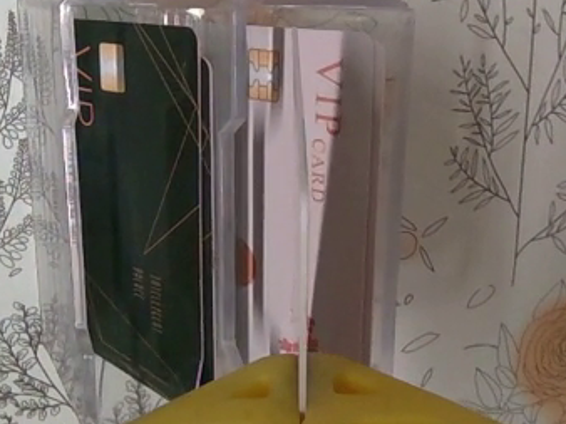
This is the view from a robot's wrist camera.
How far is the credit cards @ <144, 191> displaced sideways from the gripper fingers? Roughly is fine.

3 cm left

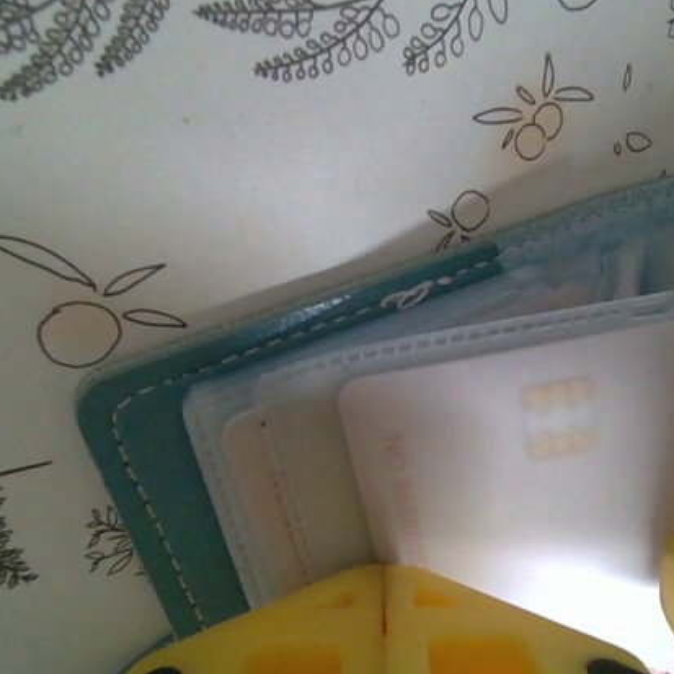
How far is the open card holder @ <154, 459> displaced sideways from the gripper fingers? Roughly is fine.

3 cm left

